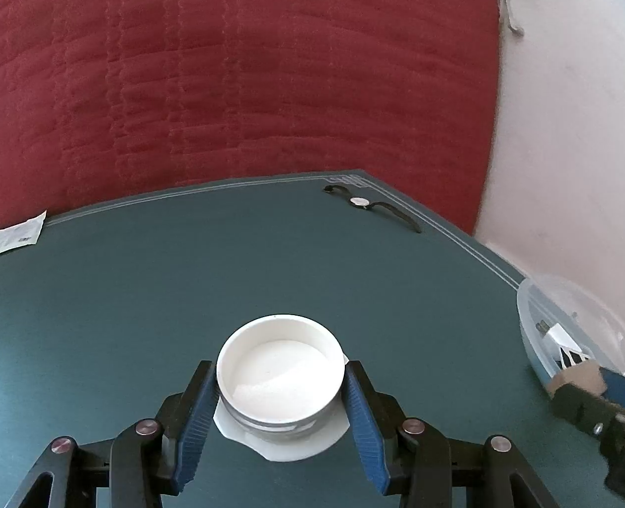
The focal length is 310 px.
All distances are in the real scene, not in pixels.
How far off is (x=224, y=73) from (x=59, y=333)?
1.504 ft

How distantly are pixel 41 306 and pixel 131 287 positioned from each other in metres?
0.11

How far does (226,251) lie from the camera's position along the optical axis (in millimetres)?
328

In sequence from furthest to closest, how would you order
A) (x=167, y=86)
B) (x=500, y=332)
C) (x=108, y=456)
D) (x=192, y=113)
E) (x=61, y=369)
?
1. (x=192, y=113)
2. (x=167, y=86)
3. (x=500, y=332)
4. (x=61, y=369)
5. (x=108, y=456)

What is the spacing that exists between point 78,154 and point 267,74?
35.3 cm

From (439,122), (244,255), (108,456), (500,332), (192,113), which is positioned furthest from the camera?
(439,122)

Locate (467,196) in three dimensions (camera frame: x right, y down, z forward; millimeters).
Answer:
(475, -186, 849)

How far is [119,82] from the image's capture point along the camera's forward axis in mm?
371

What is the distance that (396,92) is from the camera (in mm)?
593

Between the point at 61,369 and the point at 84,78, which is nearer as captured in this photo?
the point at 61,369

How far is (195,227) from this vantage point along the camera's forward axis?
37.1cm

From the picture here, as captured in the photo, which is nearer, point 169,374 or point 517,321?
point 169,374

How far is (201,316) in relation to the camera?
0.24m

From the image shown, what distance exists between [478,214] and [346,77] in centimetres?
65.6

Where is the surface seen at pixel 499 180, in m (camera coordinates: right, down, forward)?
(0.604, -0.252, 0.844)

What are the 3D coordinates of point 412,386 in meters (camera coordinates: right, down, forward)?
(0.073, 0.091, 0.196)

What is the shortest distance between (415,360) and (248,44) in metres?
0.53

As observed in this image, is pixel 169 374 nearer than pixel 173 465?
No

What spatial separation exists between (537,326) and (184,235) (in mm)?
420

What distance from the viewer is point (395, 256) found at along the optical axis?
35.0 cm

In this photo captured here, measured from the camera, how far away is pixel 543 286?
284 millimetres

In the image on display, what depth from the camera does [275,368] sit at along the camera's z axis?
0.368 ft

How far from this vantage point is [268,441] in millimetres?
100
